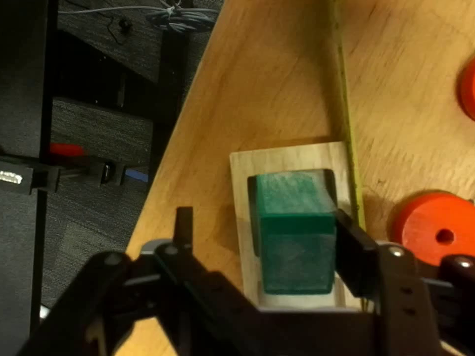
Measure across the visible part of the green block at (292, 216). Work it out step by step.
Actual span ~ 5.4 cm
Edge pixels: (290, 172), (298, 293)
Span in the image = sqrt((298 - 290)**2 + (293 - 172)**2) = 121 px
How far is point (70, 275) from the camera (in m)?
1.206
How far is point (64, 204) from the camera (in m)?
1.186
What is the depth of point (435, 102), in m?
0.167
